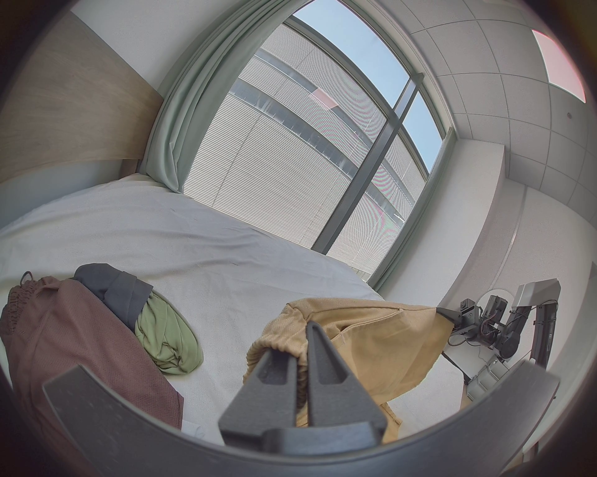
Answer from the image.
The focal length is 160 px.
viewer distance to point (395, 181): 5.2 feet
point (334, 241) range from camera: 5.0 feet
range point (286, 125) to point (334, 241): 3.5 feet
